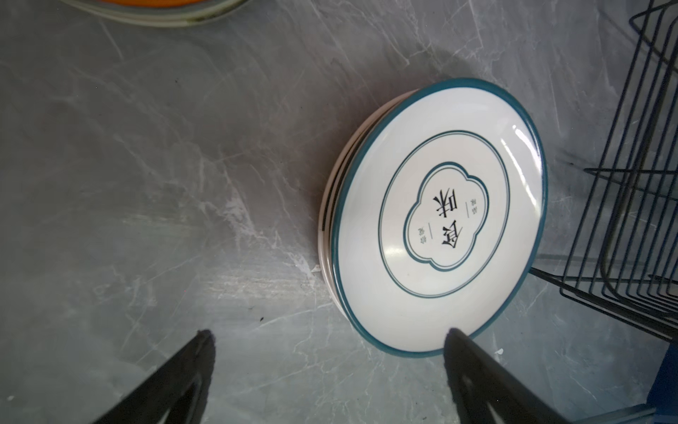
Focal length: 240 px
jaws-to-large white plate at (441, 211) translation (mm; positive means left and up and forward) = [-83, 8, 92]
